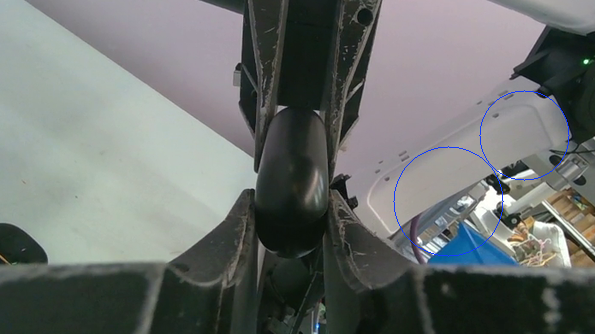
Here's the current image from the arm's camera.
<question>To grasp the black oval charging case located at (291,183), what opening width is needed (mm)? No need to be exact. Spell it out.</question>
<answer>twenty-three millimetres</answer>
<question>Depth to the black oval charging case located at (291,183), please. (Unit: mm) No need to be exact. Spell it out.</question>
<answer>one hundred fourteen millimetres</answer>
